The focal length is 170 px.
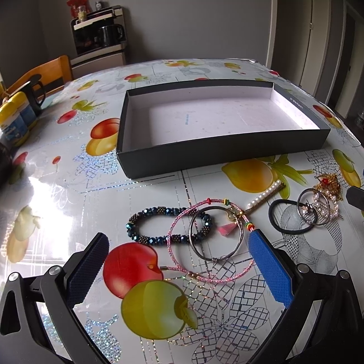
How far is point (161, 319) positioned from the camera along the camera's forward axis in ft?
0.33

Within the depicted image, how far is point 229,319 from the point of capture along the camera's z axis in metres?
0.10

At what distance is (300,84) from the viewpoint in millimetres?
1696

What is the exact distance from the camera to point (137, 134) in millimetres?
233

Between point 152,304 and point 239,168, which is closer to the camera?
point 152,304

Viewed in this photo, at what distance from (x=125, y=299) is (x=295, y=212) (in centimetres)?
18.1

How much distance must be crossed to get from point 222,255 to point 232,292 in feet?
0.11

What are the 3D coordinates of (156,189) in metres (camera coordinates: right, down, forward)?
(-0.026, 0.008, 0.177)

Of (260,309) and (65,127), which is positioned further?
(65,127)

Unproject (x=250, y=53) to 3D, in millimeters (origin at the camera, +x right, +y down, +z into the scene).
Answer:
(641, -1188, 1178)

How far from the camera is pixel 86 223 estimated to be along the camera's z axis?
0.15 m

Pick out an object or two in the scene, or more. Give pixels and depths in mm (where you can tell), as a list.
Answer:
- metal bangle (216, 234)
- blue beaded bracelet (150, 240)
- pearl hair pin (265, 194): 162 mm
- black mug (34, 95)
- black hair tie (288, 224)
- pink cord bracelet (178, 268)

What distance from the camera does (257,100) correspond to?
294 millimetres

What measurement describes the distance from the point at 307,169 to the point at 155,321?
243 millimetres

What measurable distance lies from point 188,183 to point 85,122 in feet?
0.81

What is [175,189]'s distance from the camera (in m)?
0.18

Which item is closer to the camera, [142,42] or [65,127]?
[65,127]

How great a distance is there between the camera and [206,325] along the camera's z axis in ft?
0.31
